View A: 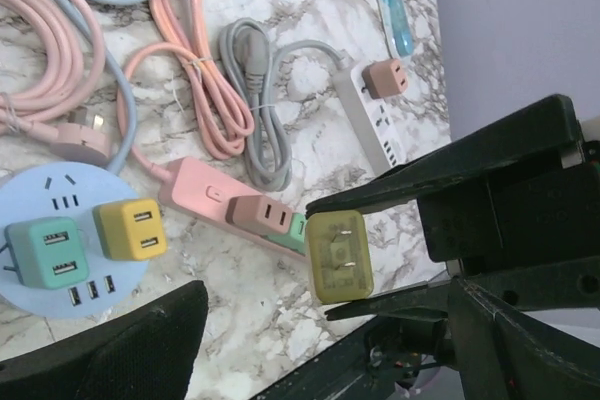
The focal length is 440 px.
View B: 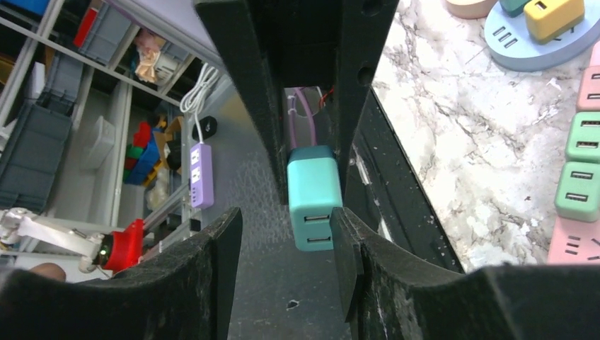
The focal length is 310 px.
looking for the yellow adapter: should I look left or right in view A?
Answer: Left
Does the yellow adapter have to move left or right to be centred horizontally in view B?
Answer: Left
